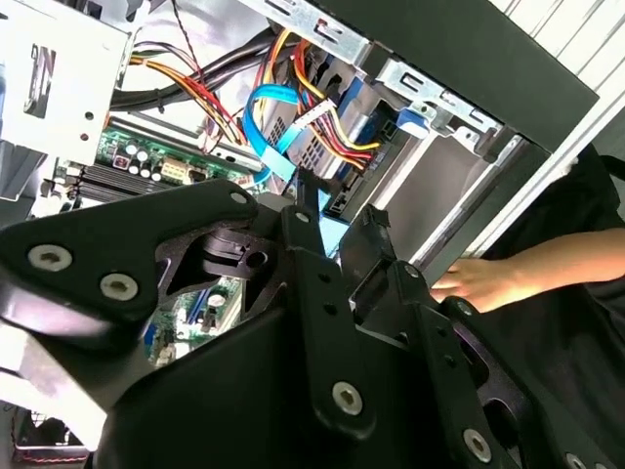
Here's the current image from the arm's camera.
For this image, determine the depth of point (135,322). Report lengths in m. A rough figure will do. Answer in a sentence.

The depth of point (135,322) is 0.06 metres.

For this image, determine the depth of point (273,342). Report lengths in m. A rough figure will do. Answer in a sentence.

The depth of point (273,342) is 0.08 metres.

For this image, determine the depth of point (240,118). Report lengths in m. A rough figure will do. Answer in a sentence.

The depth of point (240,118) is 0.32 metres.

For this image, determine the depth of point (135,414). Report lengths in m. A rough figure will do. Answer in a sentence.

The depth of point (135,414) is 0.05 metres.

